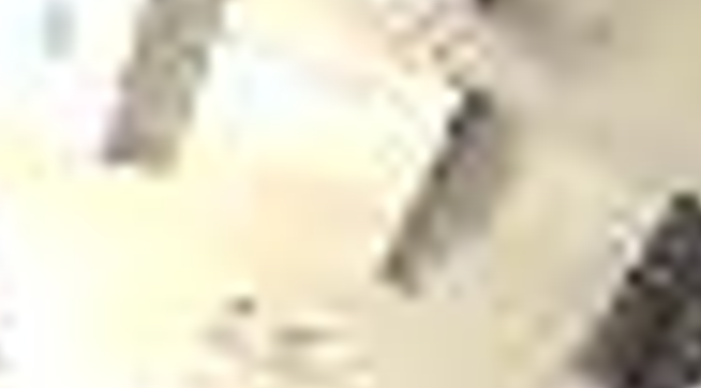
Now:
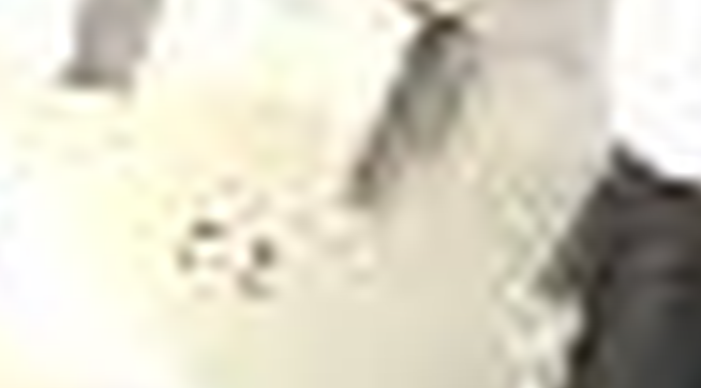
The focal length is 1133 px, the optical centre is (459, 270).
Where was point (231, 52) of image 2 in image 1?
[268, 132]
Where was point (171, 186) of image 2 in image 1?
[208, 266]
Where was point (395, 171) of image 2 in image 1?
[433, 257]
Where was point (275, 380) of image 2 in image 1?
out of view
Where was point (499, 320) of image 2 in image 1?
out of view
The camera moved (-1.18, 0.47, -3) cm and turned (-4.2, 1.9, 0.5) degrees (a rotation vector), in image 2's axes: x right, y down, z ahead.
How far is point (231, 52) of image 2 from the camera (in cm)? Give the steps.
In image 1: (268, 132)
Lens distortion: small
Without the rotation = (268, 132) rotated by (4.2, -1.9, -0.5) degrees = (225, 48)
Disparity in x = 225 - 231 = -6 px, too small to triangulate
Depth by eye ≈ 417.0 cm
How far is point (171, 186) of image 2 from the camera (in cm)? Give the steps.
In image 1: (208, 266)
Lens distortion: small
Without the rotation = (208, 266) rotated by (4.2, -1.9, -0.5) degrees = (167, 185)
Disparity in x = 167 - 171 = -4 px, too small to triangulate
Depth by eye ≈ 429.0 cm
